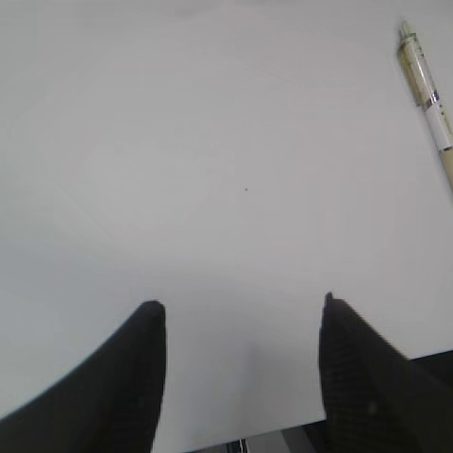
Shift needed to aim at the pen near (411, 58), excluding any forward motion (cm)?
right 11.7, up 5.5

What is the remaining forward travel for the fingers to reach the pen (cm)? Digits only.
23.7

